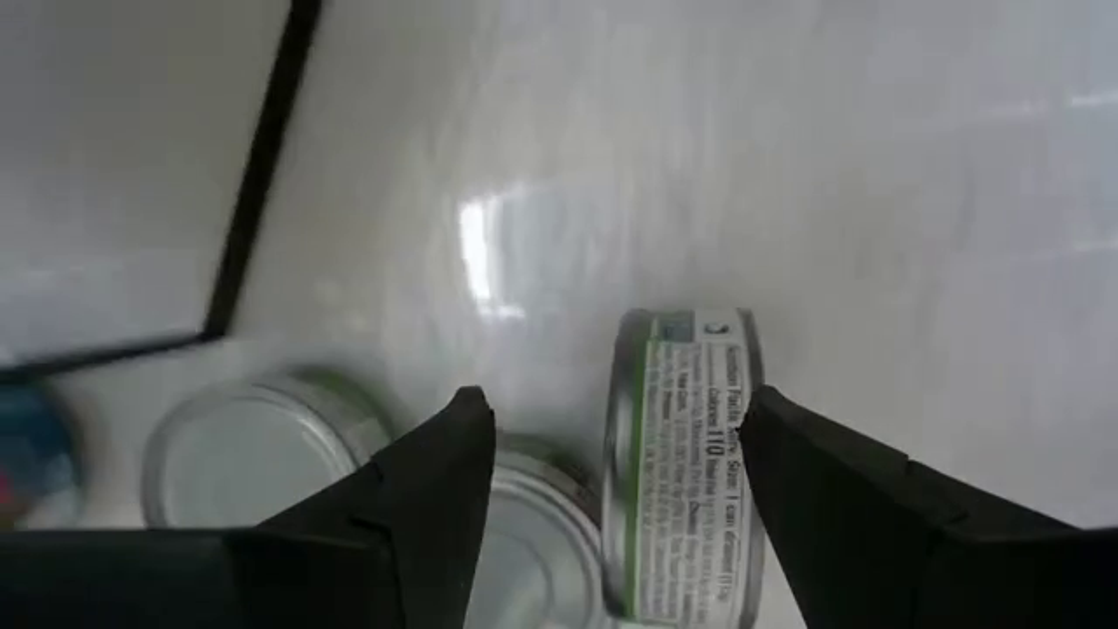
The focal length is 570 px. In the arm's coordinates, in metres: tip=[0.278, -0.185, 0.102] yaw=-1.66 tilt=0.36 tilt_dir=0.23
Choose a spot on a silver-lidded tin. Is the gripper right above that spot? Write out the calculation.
Silver-lidded tin: pixel (682, 521)
Spot straight below the gripper: (624, 374)
Error right in the image ≈ 0.013 m
Error up in the image ≈ -0.024 m
Image right, in the arm's axes = (cos(yaw), sin(yaw)) = (cos(-1.66), sin(-1.66)) = (-0.089, -0.996)
Image up, in the arm's axes = (-sin(yaw), cos(yaw)) = (0.996, -0.089)
Move = error right × image right + error up × image up = 0.013 × (-0.089, -0.996) + (-0.024) × (0.996, -0.089) = (-0.025, -0.011) m
Target = tip + move = (0.278, -0.185) + (-0.025, -0.011) = (0.253, -0.196) m
Length of the move = √((-0.025)² + (-0.011)²) = 0.027 m
Lined up (within 0.02 m)? 0.027 ≥ 0.02, so no
